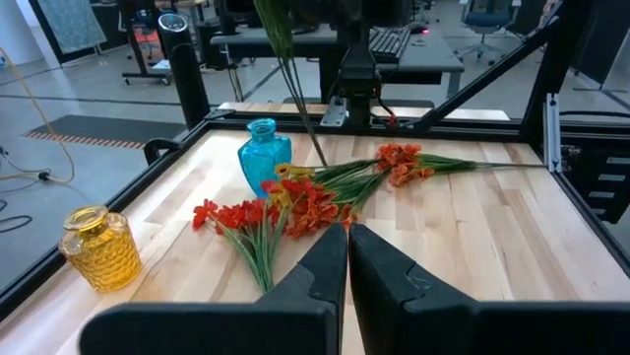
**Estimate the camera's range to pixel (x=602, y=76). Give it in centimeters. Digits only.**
321.3

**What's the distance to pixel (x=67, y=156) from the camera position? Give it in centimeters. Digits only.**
252.5

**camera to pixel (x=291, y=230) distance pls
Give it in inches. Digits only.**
18.3

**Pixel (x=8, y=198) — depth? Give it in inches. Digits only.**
82.1

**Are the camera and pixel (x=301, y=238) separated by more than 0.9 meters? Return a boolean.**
False

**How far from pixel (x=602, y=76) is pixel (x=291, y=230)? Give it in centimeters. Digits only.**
418.1

